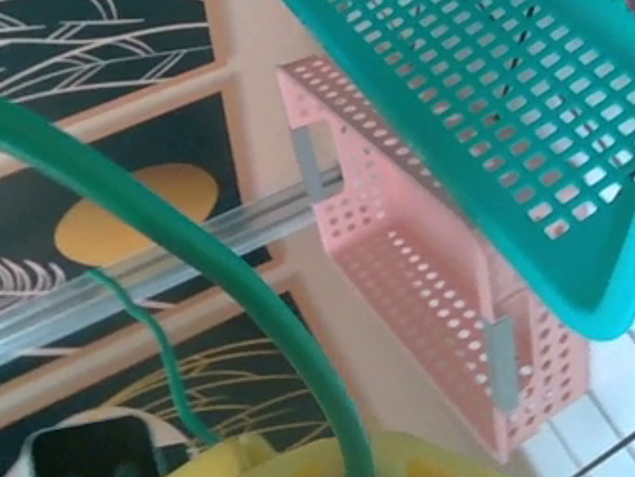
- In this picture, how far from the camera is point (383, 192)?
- ~70.5 centimetres.
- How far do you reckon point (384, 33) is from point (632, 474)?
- ~35.8 centimetres.
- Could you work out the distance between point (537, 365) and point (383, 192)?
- ~27.1 centimetres.
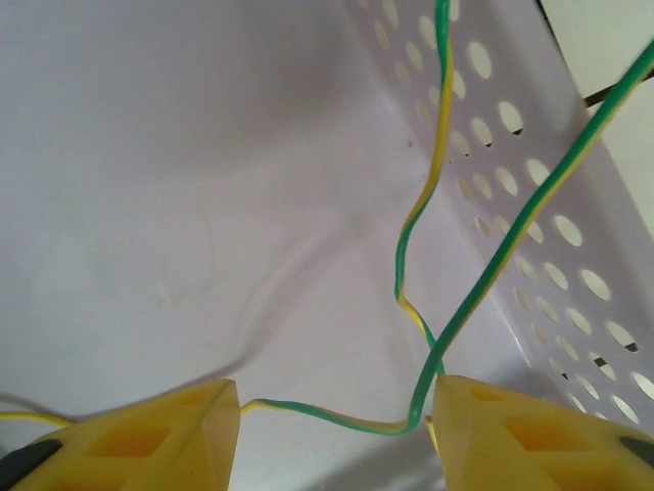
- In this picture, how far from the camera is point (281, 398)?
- ~16.7 centimetres.
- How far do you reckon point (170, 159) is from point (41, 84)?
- ~5.6 centimetres.
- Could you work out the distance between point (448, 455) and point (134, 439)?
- ~6.2 centimetres.
